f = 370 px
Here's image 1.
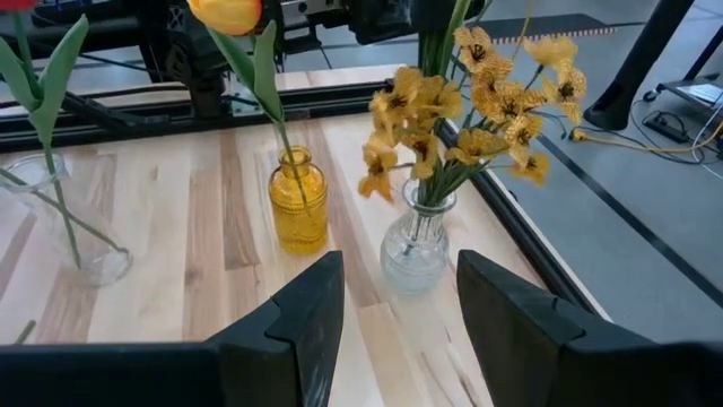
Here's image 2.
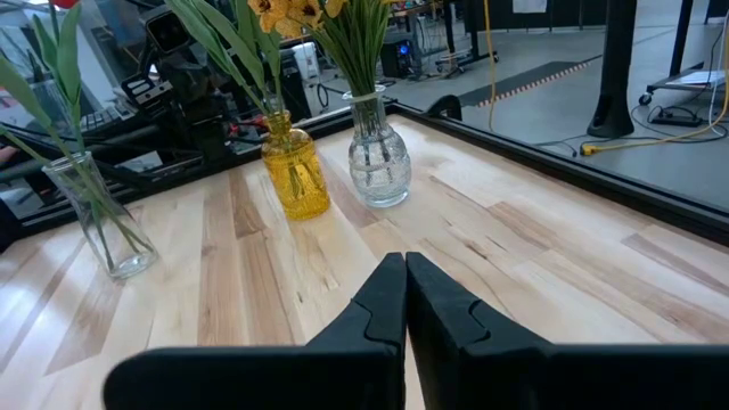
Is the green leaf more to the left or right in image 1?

left

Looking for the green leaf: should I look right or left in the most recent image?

left

